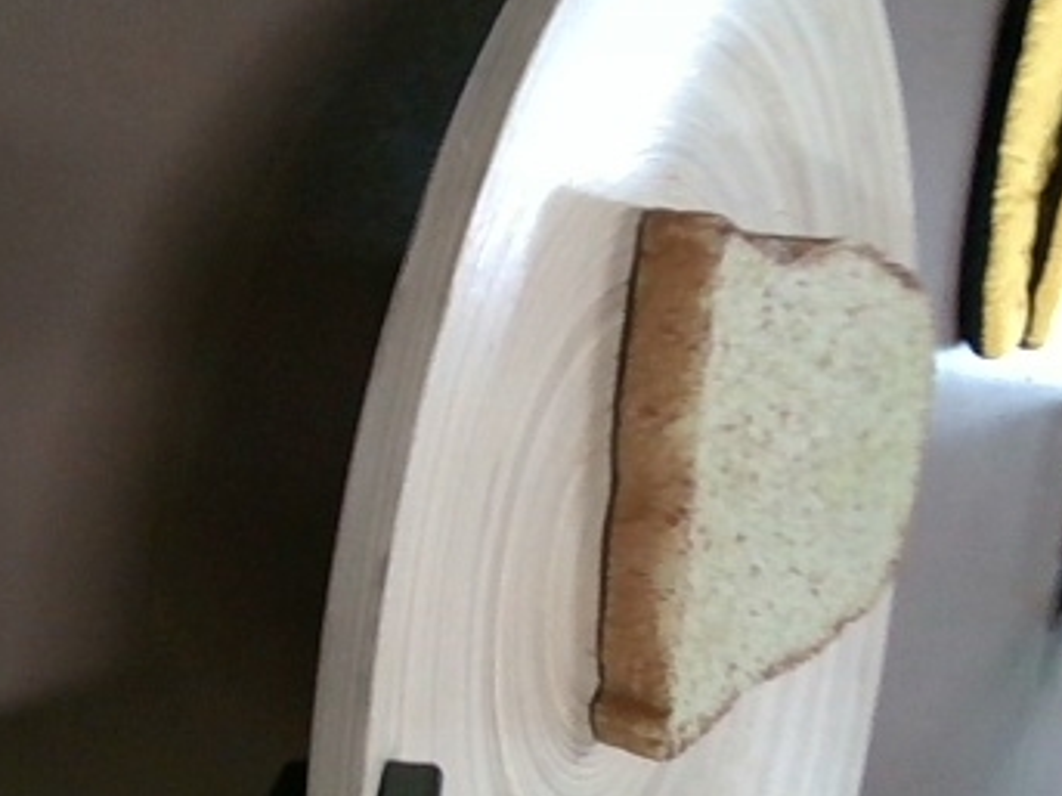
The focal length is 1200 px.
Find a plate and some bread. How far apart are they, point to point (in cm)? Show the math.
Plate: at (685, 54), depth: about 23.4 cm
Bread: at (775, 351), depth: about 26.2 cm
Gap across the image: about 6.2 cm
Depth gap = 26.2 - 23.4 = 2.8 cm
Total distance = sqrt(gap across the image^2 + depth gap^2) = sqrt(6.2^2 + 2.8^2) = 6.8 cm
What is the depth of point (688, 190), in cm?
25.5
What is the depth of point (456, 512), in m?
0.20
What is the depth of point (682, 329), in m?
0.24
